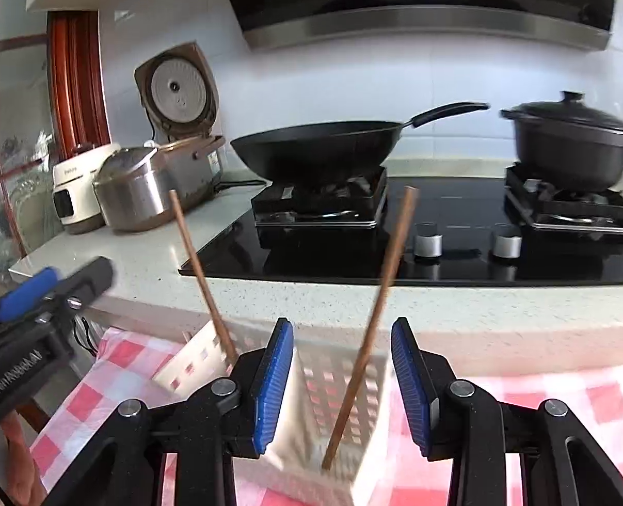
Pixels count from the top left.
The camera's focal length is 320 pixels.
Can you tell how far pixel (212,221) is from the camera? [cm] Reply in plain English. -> The estimated depth of pixel (212,221) from the camera is 64 cm.
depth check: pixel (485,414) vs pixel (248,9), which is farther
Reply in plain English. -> Between pixel (485,414) and pixel (248,9), the greater distance from the camera belongs to pixel (248,9).
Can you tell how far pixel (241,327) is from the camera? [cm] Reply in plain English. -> Seen from the camera, pixel (241,327) lies at a depth of 25 cm.
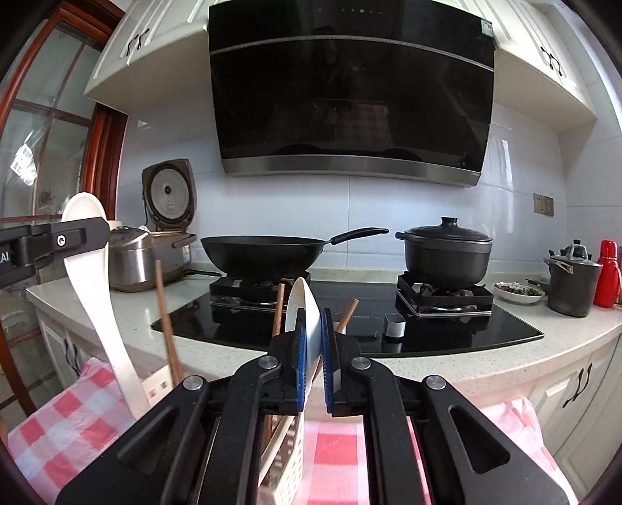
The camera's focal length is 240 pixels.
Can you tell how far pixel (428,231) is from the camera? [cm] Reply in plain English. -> The estimated depth of pixel (428,231) from the camera is 50 cm.
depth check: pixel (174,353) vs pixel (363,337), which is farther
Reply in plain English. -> Between pixel (174,353) and pixel (363,337), the greater distance from the camera belongs to pixel (363,337).
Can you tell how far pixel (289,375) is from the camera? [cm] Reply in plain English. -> Seen from the camera, pixel (289,375) lies at a depth of 8 cm.
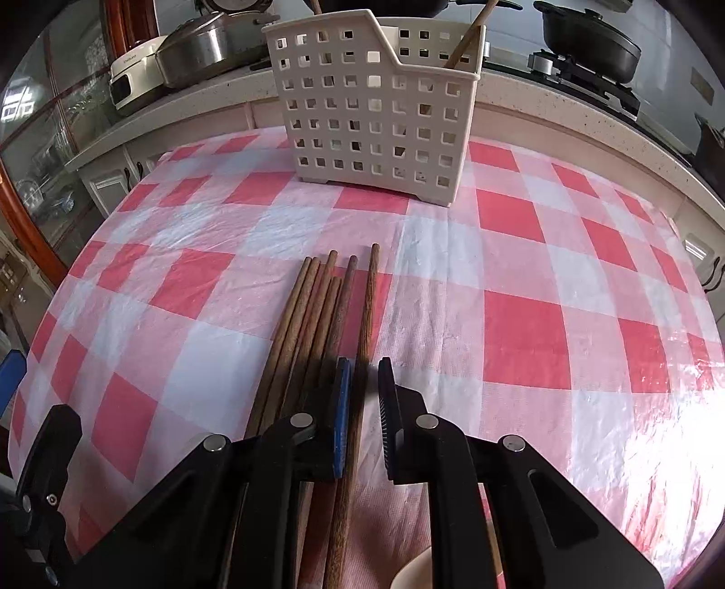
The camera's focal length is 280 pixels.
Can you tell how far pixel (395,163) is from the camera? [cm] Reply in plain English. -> The estimated depth of pixel (395,163) from the camera is 19 cm.
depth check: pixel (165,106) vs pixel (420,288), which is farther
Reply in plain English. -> Between pixel (165,106) and pixel (420,288), the greater distance from the camera belongs to pixel (165,106).
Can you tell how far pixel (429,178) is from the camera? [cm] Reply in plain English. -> Seen from the camera, pixel (429,178) lies at a depth of 19 cm.
